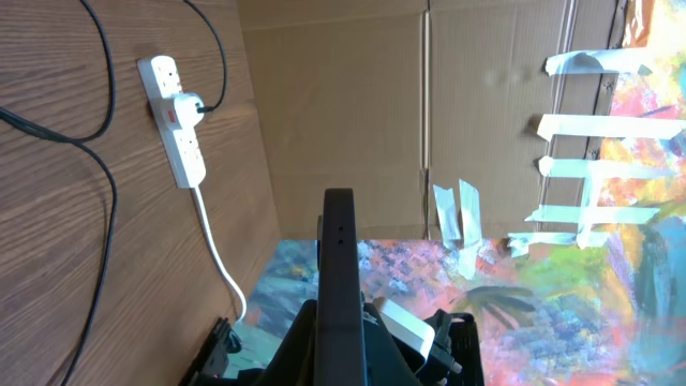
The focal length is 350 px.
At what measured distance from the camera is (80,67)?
40.9cm

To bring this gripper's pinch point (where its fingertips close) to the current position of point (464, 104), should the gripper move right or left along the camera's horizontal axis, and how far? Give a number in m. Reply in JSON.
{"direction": "right", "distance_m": 0.300}

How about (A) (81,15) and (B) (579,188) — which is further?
(B) (579,188)

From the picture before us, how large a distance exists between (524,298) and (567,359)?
0.30 meters

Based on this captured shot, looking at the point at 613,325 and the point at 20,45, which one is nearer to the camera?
the point at 20,45

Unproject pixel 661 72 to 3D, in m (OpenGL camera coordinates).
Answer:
(0.722, 0.275, -0.783)

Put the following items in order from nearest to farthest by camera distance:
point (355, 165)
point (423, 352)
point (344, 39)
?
point (423, 352)
point (344, 39)
point (355, 165)

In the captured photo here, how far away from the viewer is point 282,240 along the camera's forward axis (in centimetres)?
109.8

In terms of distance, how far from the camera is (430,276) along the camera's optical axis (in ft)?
3.58

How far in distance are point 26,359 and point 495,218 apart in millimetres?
983

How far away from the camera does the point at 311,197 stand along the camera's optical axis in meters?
1.02

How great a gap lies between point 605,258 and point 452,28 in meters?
0.79

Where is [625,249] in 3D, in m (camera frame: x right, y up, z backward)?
(0.797, -0.158, -0.976)

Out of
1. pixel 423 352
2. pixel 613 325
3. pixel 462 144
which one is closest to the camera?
pixel 423 352

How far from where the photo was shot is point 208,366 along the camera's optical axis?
60.5 centimetres

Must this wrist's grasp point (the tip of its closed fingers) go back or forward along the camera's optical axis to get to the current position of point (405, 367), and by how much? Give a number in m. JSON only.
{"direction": "back", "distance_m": 0.037}

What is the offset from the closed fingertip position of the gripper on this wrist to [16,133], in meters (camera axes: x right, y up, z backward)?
(-0.319, 0.092, -0.242)

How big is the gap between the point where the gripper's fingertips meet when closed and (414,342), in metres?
0.13

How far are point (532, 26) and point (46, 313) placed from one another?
3.211 feet

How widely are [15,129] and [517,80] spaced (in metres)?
0.90

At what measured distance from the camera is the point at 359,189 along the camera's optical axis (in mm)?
991

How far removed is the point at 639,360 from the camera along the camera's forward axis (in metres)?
1.12

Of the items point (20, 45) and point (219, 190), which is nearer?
point (20, 45)

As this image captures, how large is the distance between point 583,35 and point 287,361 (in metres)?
0.97

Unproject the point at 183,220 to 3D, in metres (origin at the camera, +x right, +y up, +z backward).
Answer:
(-0.274, -0.046, -0.594)

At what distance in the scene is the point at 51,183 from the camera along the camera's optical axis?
369 mm

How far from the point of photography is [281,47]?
86.0 centimetres
